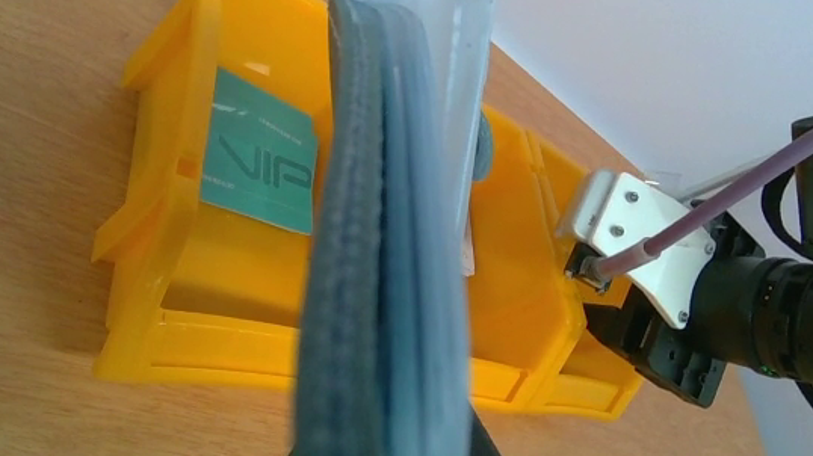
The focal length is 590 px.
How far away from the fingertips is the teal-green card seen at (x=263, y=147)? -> About 0.226 meters.
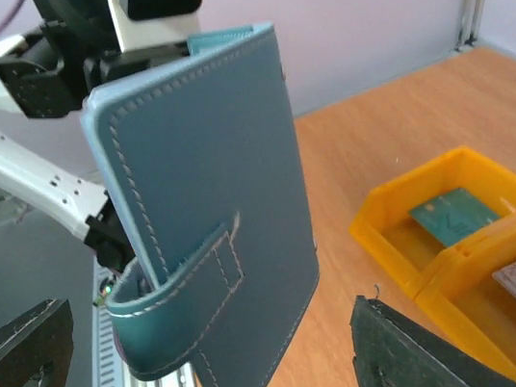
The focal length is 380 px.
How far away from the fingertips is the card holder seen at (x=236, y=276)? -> About 0.034 meters.
